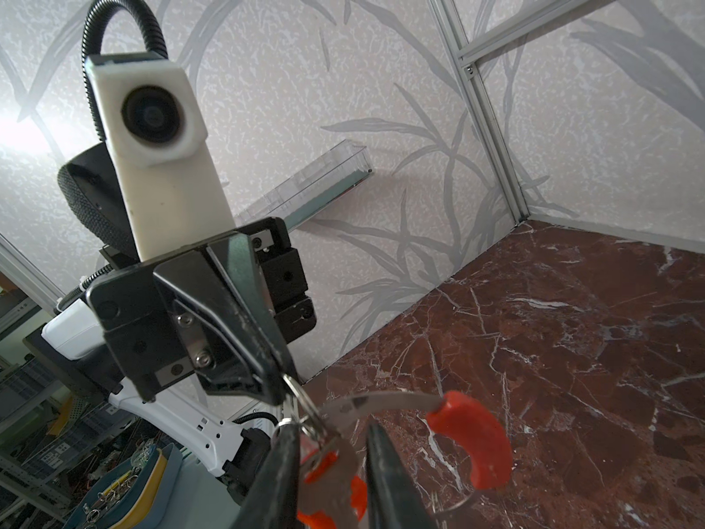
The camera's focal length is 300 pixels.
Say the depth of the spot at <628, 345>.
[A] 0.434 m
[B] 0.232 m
A
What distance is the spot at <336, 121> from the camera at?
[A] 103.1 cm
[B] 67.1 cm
B
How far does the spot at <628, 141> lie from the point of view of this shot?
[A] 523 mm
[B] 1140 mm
A
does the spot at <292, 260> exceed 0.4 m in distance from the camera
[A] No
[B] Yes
A
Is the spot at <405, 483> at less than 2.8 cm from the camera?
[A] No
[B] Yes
A
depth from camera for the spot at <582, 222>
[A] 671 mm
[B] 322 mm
A
